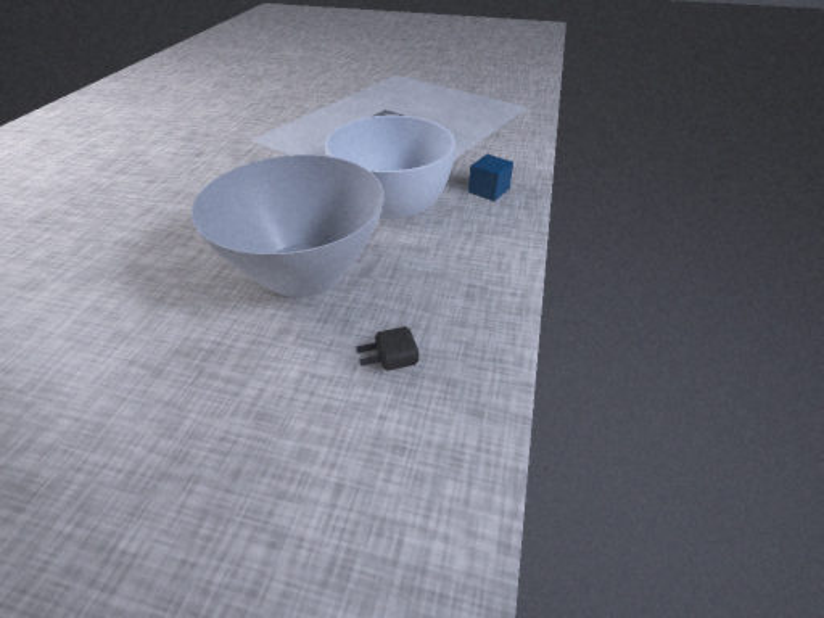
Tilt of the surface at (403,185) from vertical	7°
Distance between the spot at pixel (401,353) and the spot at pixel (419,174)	19.0 centimetres
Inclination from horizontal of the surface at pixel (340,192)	64°
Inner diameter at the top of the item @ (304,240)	14.6 centimetres
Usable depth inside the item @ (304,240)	7.0 centimetres
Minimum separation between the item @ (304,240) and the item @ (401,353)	5.9 centimetres
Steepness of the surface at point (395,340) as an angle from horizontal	0°
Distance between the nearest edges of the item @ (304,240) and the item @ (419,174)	1.7 centimetres
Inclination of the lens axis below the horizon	44°
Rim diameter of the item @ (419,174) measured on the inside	12.5 centimetres
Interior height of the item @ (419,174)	5.5 centimetres
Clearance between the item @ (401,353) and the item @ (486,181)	22.0 centimetres
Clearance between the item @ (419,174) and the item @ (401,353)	15.4 centimetres
